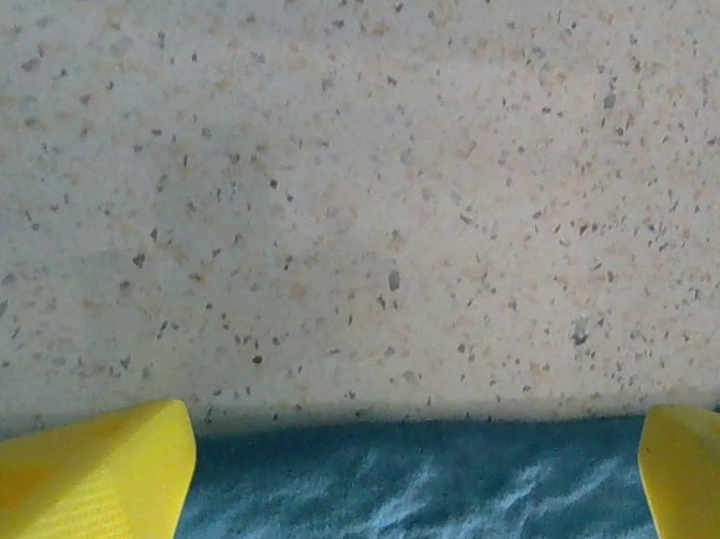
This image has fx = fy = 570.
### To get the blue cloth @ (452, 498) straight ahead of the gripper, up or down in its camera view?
Down.

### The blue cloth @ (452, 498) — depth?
6.2 inches.

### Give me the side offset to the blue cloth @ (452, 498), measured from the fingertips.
Right: 0.4 inches.

